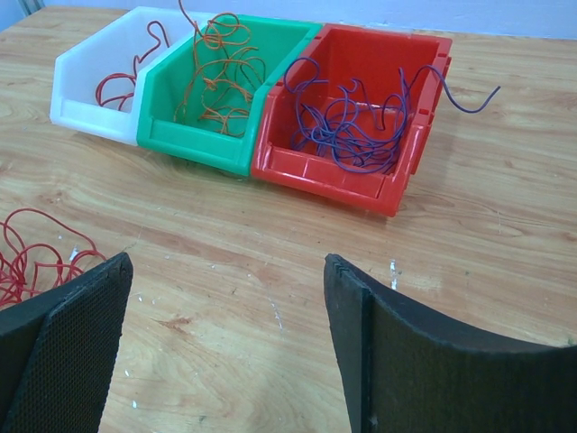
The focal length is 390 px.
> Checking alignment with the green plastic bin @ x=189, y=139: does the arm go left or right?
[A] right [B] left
[B]
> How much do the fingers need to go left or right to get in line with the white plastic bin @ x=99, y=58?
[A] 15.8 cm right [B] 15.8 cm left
[B]
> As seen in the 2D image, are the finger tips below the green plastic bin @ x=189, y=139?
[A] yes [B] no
[A]
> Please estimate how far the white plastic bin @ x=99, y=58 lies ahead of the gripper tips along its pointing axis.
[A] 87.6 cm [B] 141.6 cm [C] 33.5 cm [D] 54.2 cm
[C]
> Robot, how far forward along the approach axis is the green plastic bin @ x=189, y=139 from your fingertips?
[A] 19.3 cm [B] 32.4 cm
[A]
